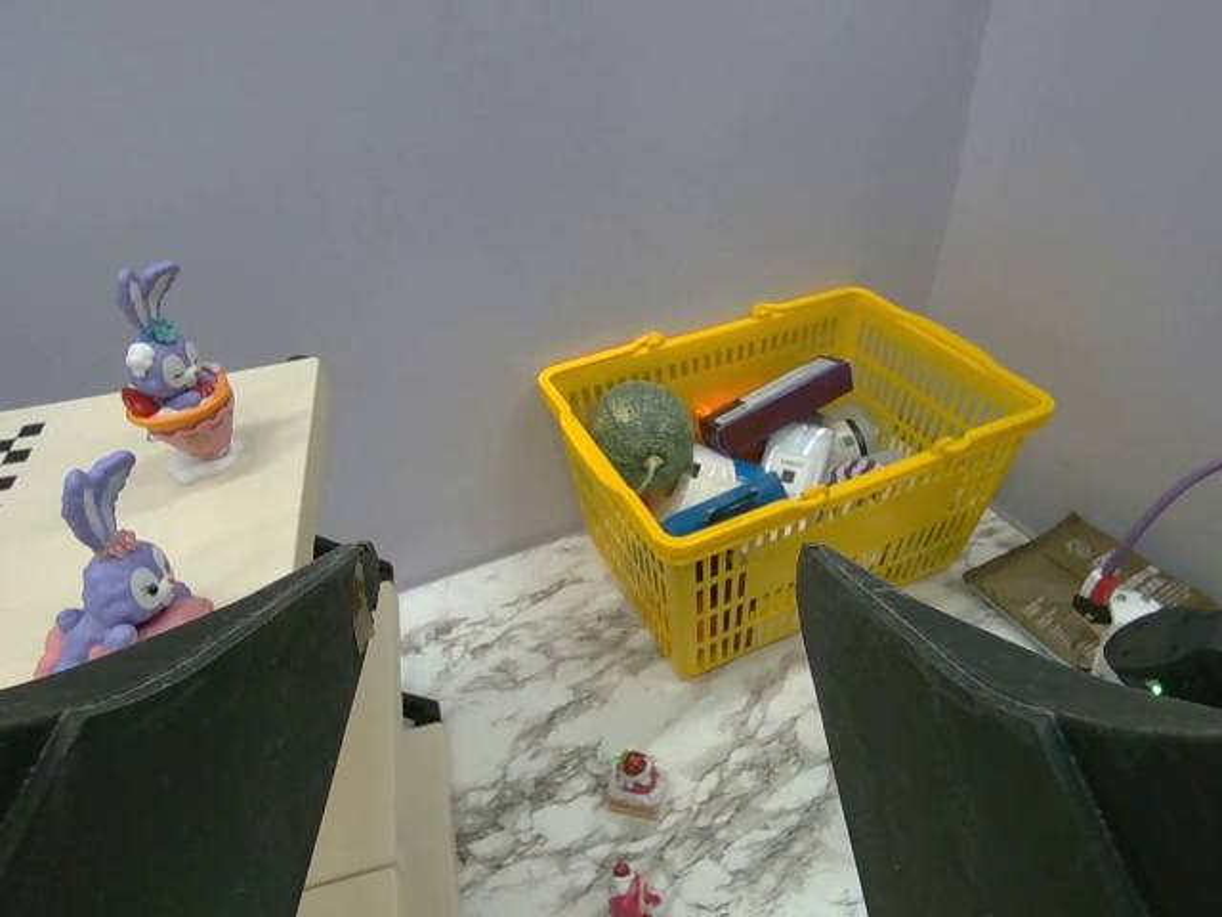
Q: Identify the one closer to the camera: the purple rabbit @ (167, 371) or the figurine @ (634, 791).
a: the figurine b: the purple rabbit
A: b
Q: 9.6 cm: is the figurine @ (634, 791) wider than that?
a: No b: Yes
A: a
